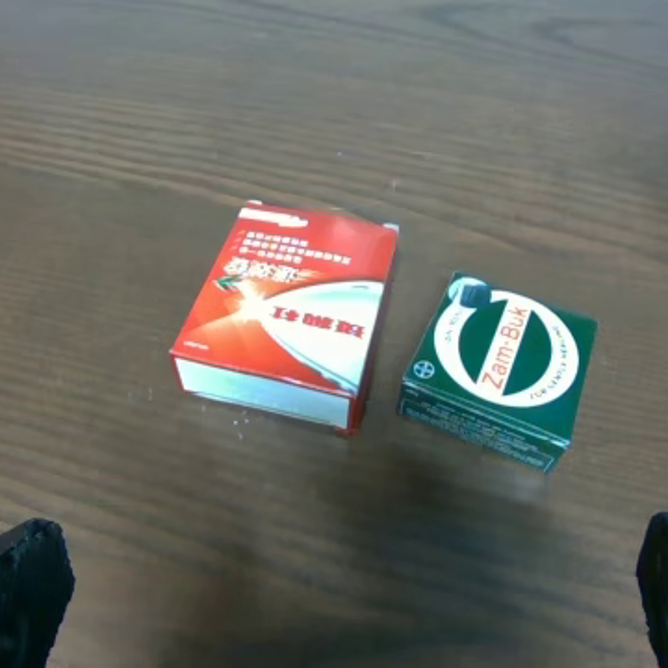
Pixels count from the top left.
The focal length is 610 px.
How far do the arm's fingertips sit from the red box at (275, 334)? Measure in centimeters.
13.8 cm
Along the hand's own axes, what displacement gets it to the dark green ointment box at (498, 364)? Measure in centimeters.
Right: 6.0 cm, down: 3.7 cm and forward: 12.8 cm
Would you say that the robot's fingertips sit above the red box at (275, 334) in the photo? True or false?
False
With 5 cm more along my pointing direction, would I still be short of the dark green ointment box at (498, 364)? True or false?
True
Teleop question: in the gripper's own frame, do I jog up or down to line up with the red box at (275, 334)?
Down
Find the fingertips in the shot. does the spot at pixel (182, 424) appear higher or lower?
Higher
